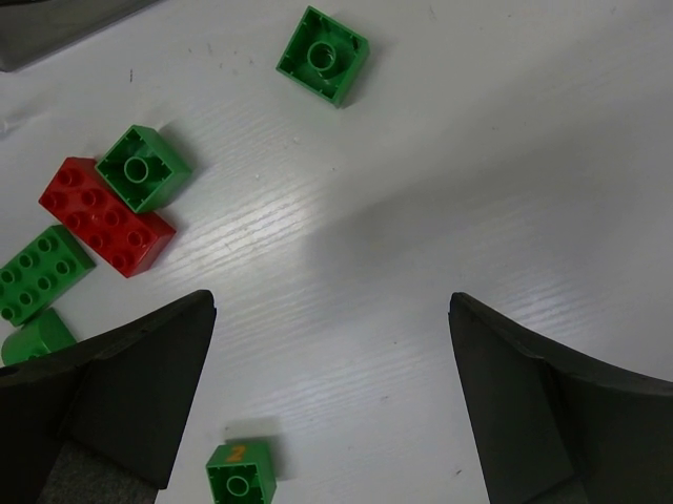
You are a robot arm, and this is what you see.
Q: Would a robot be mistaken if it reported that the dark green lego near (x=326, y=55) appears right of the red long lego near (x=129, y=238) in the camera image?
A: No
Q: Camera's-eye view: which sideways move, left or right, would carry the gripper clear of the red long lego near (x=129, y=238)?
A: Right
